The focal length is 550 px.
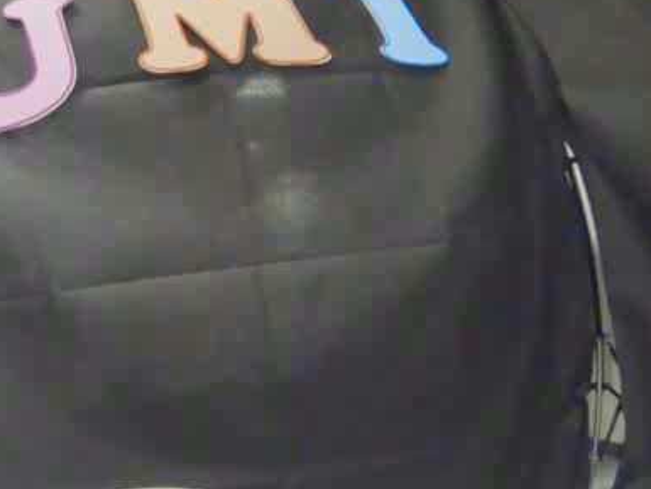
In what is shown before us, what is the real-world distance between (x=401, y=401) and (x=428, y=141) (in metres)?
0.502

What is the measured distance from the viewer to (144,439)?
71.9cm

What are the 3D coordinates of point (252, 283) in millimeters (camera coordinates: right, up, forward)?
(-107, -66, 812)

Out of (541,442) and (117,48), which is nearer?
(117,48)

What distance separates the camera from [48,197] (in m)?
0.754

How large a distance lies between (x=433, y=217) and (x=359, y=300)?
0.714 ft

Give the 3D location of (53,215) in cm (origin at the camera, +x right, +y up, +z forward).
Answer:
(-38.9, 6.1, 74.9)

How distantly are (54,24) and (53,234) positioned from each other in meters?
0.449

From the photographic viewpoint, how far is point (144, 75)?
848 mm

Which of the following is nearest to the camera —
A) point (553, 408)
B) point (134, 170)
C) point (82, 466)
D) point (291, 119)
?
point (82, 466)

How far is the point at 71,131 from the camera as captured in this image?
0.791m

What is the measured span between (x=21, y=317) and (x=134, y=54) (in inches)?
20.97

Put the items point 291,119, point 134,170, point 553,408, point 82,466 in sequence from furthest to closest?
point 553,408 > point 291,119 > point 134,170 > point 82,466

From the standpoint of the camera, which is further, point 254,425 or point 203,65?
point 203,65

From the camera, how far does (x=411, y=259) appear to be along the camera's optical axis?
0.903m

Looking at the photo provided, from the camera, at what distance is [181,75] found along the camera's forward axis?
2.842 ft

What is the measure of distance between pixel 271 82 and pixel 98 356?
58.6cm

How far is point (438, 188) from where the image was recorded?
0.952 m

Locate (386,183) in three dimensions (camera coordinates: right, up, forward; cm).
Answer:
(10.6, 11.7, 92.1)

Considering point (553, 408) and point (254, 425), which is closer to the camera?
point (254, 425)

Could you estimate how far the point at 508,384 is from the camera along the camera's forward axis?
3.075 ft

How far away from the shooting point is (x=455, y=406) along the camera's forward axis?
890 mm

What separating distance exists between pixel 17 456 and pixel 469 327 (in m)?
0.766
